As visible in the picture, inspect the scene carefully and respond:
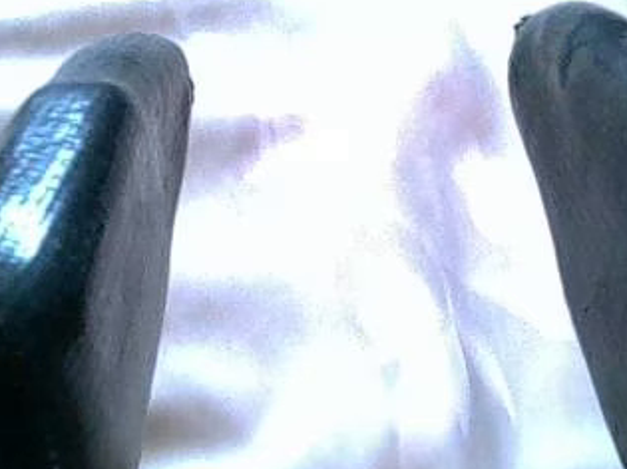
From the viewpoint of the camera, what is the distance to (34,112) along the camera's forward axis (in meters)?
0.07

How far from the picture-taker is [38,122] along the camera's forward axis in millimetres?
66

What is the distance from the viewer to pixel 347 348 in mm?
201

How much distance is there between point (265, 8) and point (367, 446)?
5.30 inches

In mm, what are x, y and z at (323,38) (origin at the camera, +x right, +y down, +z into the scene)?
(2, -60, 238)

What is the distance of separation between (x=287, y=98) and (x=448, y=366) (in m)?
0.09

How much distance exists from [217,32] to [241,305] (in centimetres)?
8.7

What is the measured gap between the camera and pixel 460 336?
0.645 feet

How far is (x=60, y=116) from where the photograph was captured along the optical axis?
0.218 ft

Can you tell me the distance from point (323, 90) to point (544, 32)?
14.6cm

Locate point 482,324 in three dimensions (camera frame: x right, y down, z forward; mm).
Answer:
(41, 22, 197)

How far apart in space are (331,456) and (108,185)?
0.473ft

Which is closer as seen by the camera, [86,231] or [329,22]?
[86,231]

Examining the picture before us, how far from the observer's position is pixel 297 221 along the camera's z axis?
8.47 inches

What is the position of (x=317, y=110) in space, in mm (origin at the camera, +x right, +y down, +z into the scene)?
(1, -36, 227)

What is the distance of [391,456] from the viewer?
19.0 cm

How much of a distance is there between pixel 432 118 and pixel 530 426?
8.6cm

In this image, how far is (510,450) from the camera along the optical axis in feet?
0.61

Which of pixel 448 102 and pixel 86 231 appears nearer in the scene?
pixel 86 231

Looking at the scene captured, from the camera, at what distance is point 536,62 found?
0.09 metres
